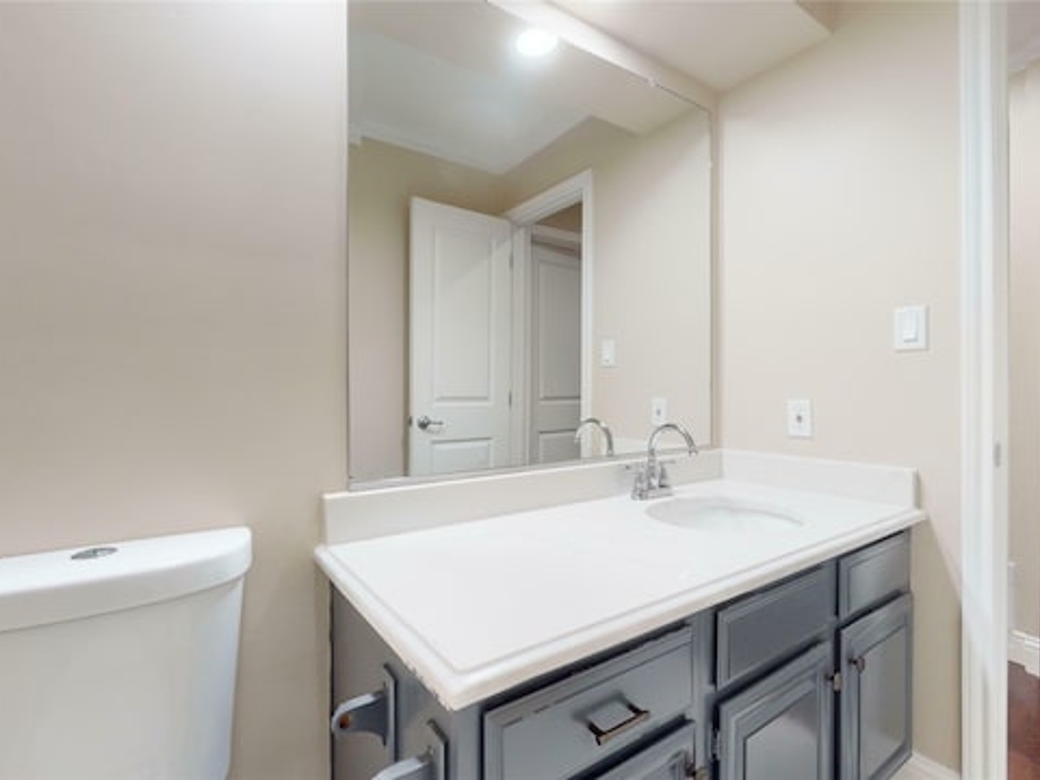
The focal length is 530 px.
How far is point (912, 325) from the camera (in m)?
1.402
